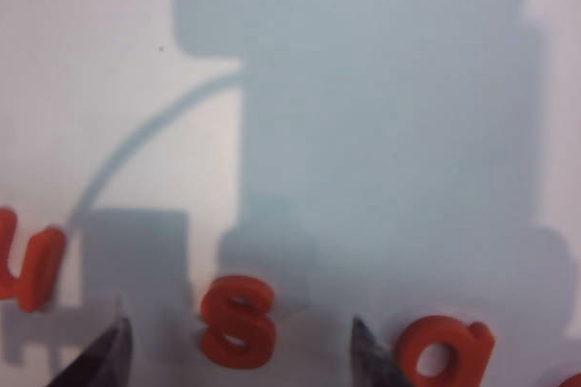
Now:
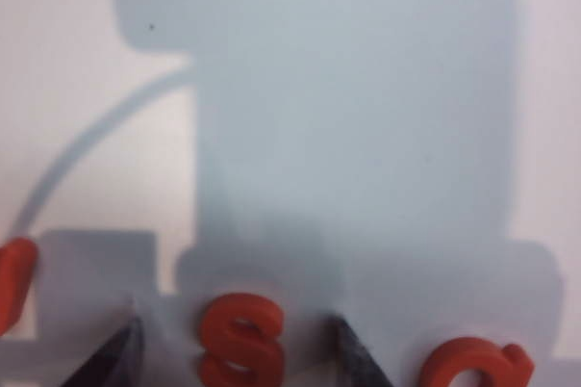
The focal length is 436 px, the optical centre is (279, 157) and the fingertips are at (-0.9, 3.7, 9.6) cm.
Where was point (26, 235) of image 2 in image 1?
[56, 223]
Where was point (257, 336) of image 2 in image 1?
[250, 312]
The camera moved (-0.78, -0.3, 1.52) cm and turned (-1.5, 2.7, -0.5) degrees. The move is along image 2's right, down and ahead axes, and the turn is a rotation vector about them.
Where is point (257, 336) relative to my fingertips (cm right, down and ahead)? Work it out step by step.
Same point in image 1: (250, 312)
Lens distortion: small
Without the rotation = (250, 312) rotated by (1.5, -2.7, 0.5) degrees = (228, 300)
Parallax in y = 300 − 336 = -36 px
Pixels from centre = 300 − 157 = 143 px
Depth = (focal length × move down − pixels from centre × move ahead) / parallax = (436 × (-0.3) − 143 × 1.52) / (-36) = (-130.8 − 217.36) / (-36) = -348.16 / (-36) = 9.7 cm
Right of the camera = (x − centre x) × depth / focal length = (257 − 279) × 9.7 / 436 = -0.5 cm
Down from the camera = (y − centre y) × depth / focal length = (336 − 157) × 9.7 / 436 = 4.0 cm
Offset = (right, down, depth) − fingertips = (-0.5, 4.0, 9.7) − (-0.9, 3.7, 9.6) = (0.4, 0.3, 0.1) cm
Between the fingers? yes
